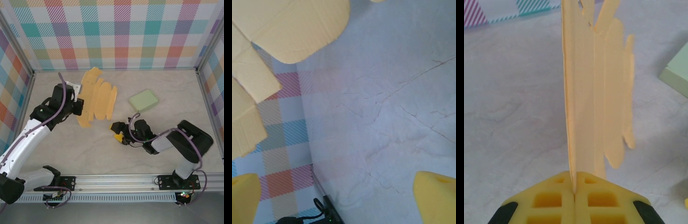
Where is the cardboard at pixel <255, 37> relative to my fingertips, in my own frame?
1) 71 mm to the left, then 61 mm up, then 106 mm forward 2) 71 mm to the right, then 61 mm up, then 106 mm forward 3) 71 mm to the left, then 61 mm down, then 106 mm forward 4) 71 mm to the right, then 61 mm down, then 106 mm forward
1) 71 mm to the left, then 61 mm up, then 106 mm forward
